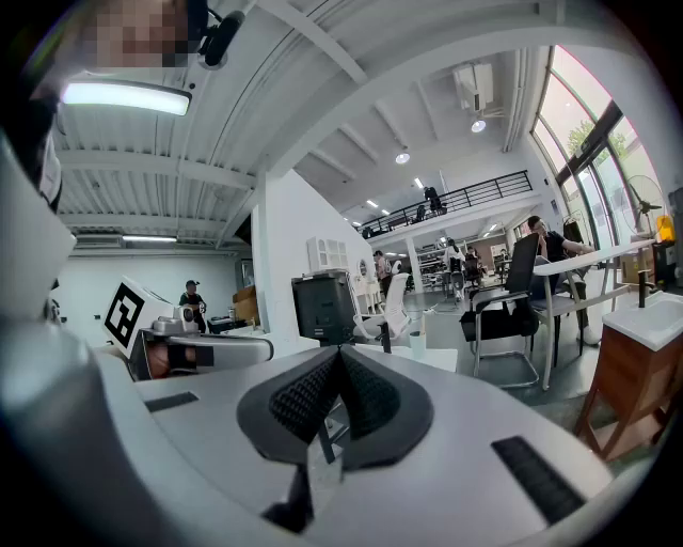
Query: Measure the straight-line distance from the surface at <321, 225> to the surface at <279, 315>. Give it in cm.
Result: Around 244.0 cm.
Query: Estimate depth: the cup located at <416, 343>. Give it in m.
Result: Somewhere near 0.662 m.
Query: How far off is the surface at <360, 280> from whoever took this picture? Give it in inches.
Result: I'd say 158.8 in.
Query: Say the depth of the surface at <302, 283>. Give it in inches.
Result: About 67.2 in from the camera.
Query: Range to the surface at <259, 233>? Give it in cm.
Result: I'd estimate 169.4 cm.
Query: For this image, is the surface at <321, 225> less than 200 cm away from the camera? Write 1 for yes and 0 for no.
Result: 0
